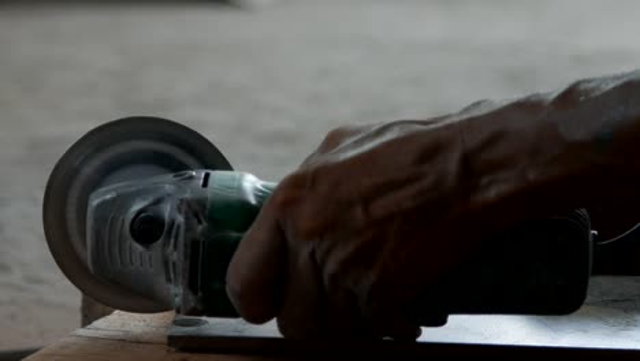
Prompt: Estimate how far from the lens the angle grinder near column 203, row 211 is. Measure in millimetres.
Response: 838mm

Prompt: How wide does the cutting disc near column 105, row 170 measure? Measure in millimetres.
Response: 103mm

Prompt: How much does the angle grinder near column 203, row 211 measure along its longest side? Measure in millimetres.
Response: 277mm

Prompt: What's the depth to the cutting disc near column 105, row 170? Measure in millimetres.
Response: 957mm

